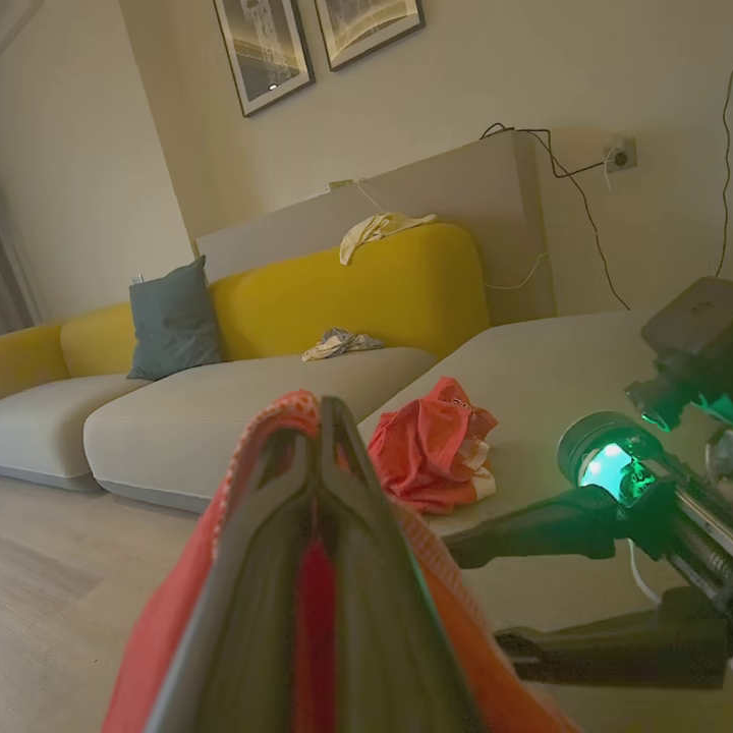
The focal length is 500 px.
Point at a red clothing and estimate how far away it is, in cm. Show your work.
Pixel: (419, 456)
Opposite edges: (408, 403), (469, 503)
Size in the image = sqrt((469 - 408)^2 + (503 - 403)^2) = 117 px
Real size ≈ 12.6 cm
Distance = focal length * real size / size in the image = 500 * 12.6 / 117 = 53.8 cm
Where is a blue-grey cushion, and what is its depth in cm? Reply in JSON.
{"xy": [175, 324], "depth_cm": 191.4}
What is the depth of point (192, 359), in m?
1.883
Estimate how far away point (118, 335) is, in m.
2.320
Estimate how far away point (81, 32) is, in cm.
233.6
